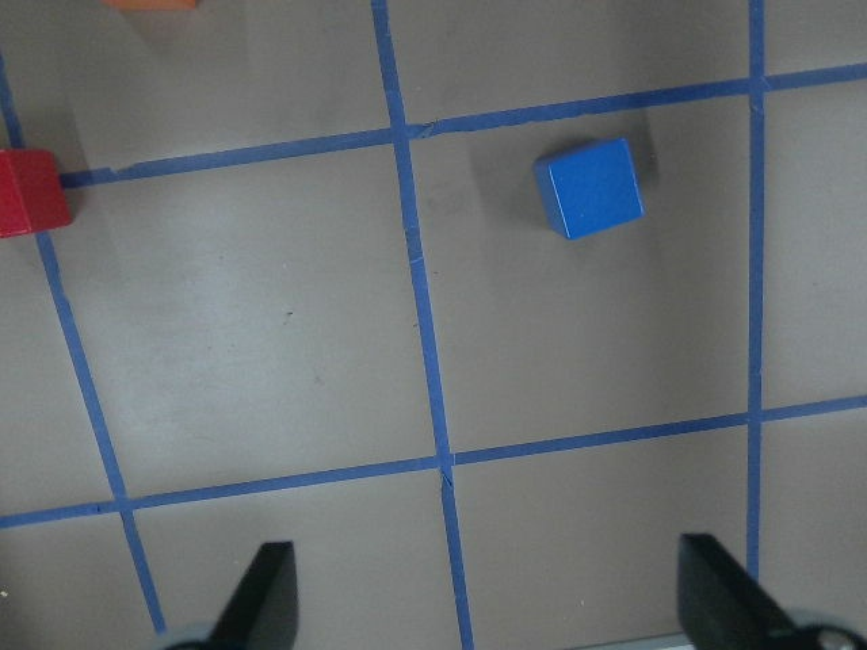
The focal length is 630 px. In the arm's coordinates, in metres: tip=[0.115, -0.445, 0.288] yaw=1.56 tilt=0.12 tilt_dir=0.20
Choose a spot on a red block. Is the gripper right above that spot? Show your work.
Red block: at (34, 206)
Where the gripper would land: (444, 321)
Error right in the picture ~ -0.250 m
Error up in the picture ~ 0.086 m
Picture right, in the arm's axes = (cos(yaw), sin(yaw)) = (cos(1.56), sin(1.56)) = (0.011, 1.000)
Picture up, in the arm's axes = (-sin(yaw), cos(yaw)) = (-1.000, 0.011)
Move = error right * picture right + error up * picture up = -0.250 * (0.011, 1.000) + 0.086 * (-1.000, 0.011) = (-0.089, -0.249) m
Target = tip + move = (0.115, -0.445) + (-0.089, -0.249) = (0.026, -0.694) m
Length of the move = sqrt((-0.089)**2 + (-0.249)**2) = 0.264 m
Lined up (within 0.02 m)? 0.264 >= 0.02, so no
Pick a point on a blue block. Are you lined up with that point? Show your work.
Blue block: at (588, 186)
Where the gripper would land: (444, 321)
Error right in the picture ~ 0.086 m
Error up in the picture ~ 0.094 m
Picture right, in the arm's axes = (cos(yaw), sin(yaw)) = (cos(1.56), sin(1.56)) = (0.011, 1.000)
Picture up, in the arm's axes = (-sin(yaw), cos(yaw)) = (-1.000, 0.011)
Move = error right * picture right + error up * picture up = 0.086 * (0.011, 1.000) + 0.094 * (-1.000, 0.011) = (-0.093, 0.087) m
Target = tip + move = (0.115, -0.445) + (-0.093, 0.087) = (0.022, -0.358) m
Length of the move = sqrt((-0.093)**2 + 0.087**2) = 0.127 m
Lined up (within 0.02 m)? 0.127 >= 0.02, so no
